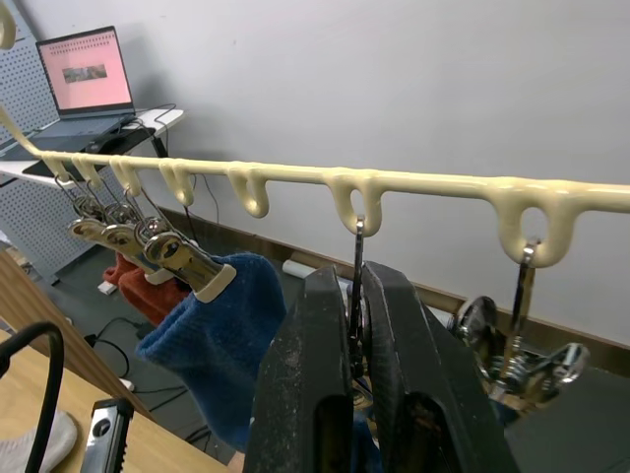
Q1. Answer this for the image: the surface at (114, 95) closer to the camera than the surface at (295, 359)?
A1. no

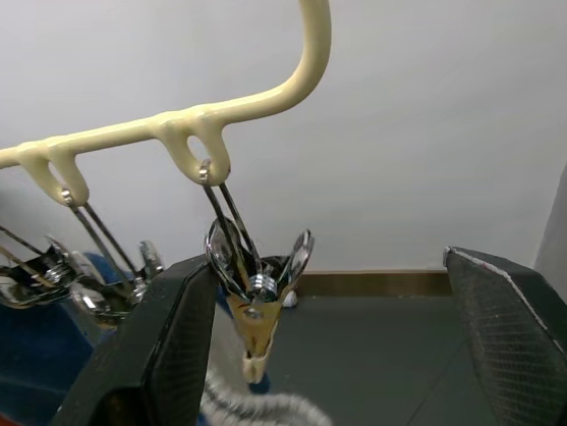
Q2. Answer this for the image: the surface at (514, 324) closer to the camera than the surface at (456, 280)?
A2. yes

